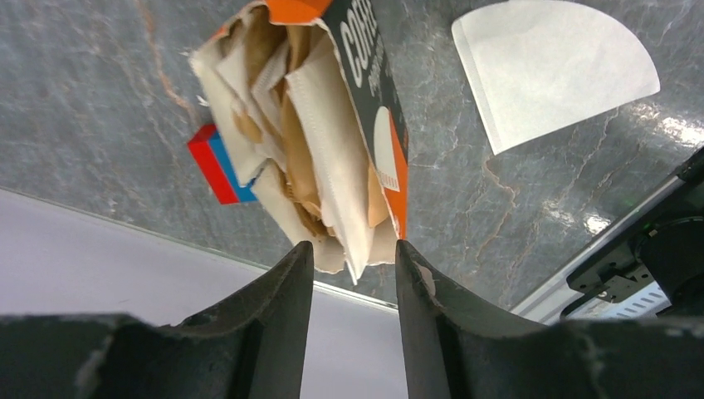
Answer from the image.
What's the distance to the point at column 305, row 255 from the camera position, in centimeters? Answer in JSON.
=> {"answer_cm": 12.2}
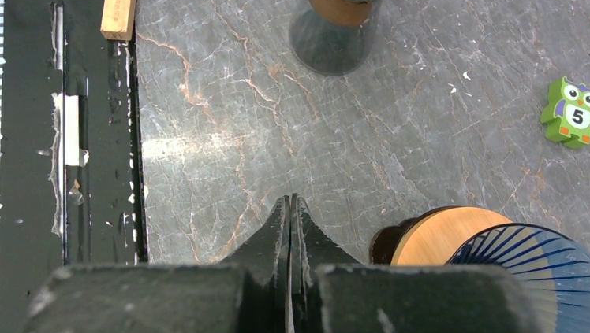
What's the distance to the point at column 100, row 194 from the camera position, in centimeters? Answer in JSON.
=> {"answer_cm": 31.0}
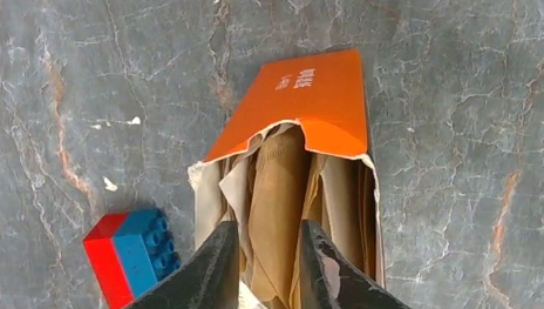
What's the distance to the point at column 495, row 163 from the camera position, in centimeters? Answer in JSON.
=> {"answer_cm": 28.0}
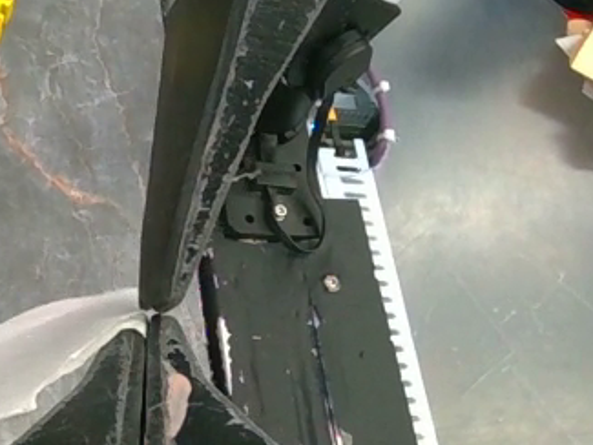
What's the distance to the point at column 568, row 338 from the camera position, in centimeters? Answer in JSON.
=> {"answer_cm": 56.8}
